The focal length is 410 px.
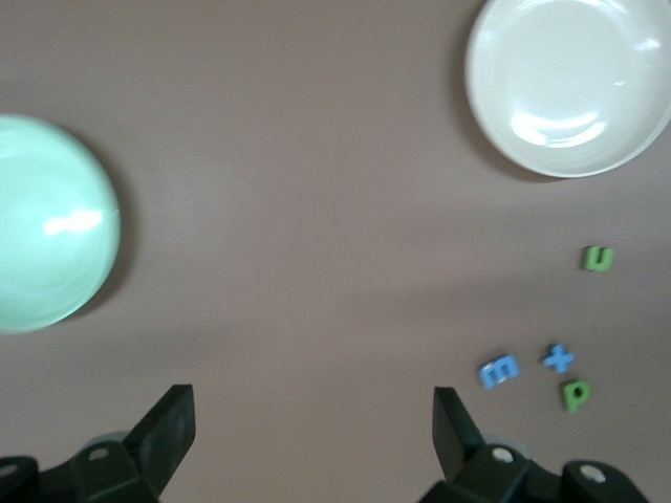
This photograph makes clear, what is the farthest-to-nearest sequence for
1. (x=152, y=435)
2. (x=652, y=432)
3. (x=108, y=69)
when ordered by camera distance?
(x=652, y=432) > (x=108, y=69) > (x=152, y=435)

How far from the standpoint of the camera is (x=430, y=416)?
16.92 inches

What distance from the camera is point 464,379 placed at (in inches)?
16.80

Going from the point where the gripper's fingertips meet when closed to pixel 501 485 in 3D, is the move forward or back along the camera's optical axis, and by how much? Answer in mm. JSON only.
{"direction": "back", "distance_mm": 72}

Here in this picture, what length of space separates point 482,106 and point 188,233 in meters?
0.31

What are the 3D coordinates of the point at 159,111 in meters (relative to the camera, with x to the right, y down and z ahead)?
(-0.174, -0.140, 0.391)

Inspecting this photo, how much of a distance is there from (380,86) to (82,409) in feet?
1.47

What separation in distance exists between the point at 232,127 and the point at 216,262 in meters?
0.13

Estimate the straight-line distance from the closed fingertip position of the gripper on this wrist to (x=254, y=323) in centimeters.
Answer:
26.2

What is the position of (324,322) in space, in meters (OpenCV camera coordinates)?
(-0.015, 0.068, 0.417)

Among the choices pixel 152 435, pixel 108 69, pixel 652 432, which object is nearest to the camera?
pixel 152 435

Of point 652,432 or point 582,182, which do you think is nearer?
point 582,182

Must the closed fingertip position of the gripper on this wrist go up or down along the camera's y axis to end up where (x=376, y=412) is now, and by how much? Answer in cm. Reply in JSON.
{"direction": "down", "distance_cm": 10.3}

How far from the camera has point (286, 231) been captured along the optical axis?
0.41 meters

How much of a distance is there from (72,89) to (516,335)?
0.51 meters

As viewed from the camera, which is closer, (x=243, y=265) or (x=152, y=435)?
(x=152, y=435)

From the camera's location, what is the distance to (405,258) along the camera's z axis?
0.41m

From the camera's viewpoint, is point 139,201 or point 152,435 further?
point 139,201

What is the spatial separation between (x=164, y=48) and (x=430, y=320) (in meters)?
0.37

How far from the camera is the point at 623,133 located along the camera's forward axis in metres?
0.39

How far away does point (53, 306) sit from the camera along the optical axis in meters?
0.40

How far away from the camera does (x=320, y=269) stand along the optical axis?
0.41 m

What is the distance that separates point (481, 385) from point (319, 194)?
26.2 cm

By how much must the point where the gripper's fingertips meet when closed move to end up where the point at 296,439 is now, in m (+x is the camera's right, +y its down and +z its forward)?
(-0.035, 0.132, 0.264)

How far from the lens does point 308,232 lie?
1.334 ft

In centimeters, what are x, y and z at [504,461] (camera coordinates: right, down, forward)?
(4.2, 5.2, 10.1)

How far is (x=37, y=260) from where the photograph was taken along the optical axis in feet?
1.31
